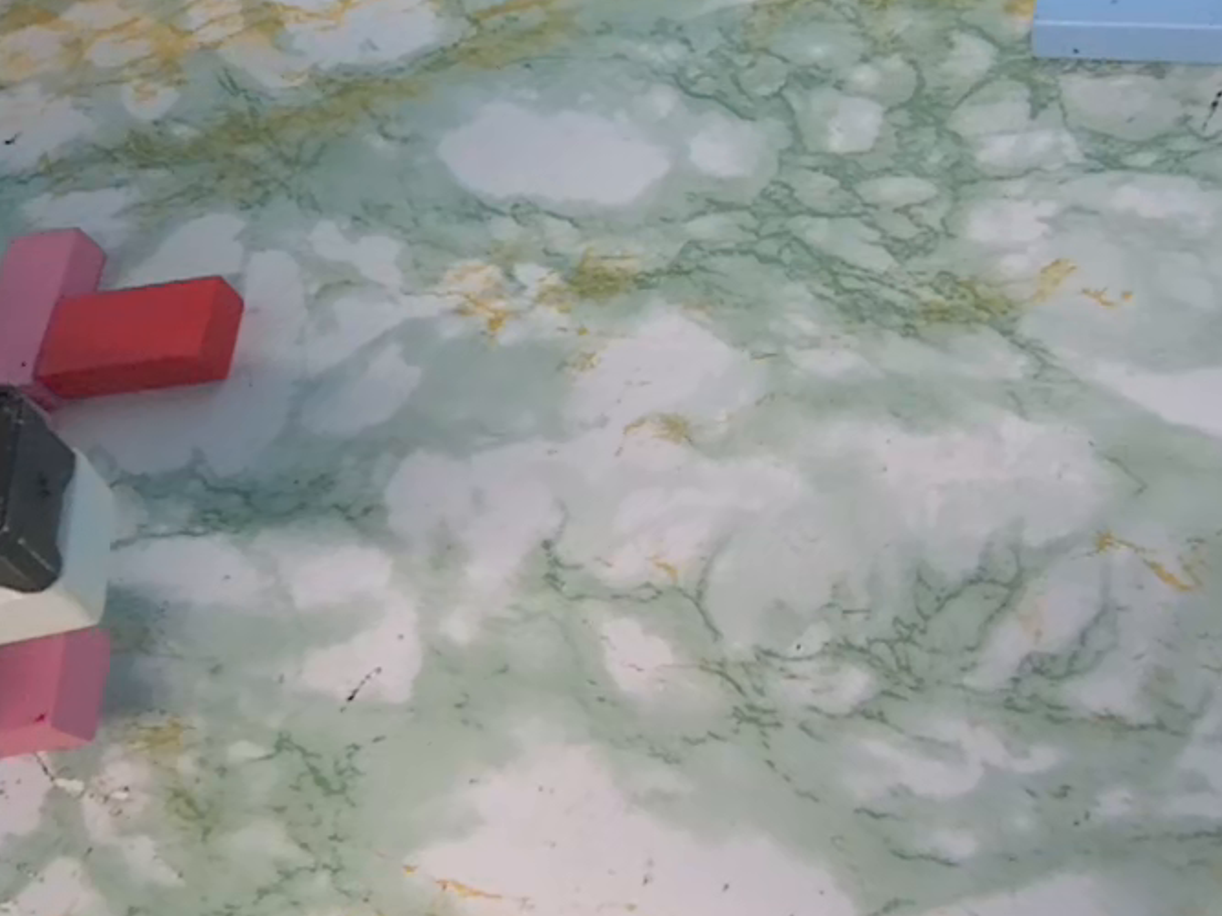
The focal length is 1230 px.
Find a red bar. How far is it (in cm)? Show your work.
Location: (125, 338)
Edges: (39, 350), (239, 326)
Size in pixels = sqrt((239 - 39)^2 + (350 - 326)^2) = 201 px
Physical size ≈ 6.9 cm
Depth = focal length * physical size / size in pixels = 1230 * 6.9 / 201 = 42.2 cm
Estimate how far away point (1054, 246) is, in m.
0.355
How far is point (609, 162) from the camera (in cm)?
40.3
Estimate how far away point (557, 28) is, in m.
0.435
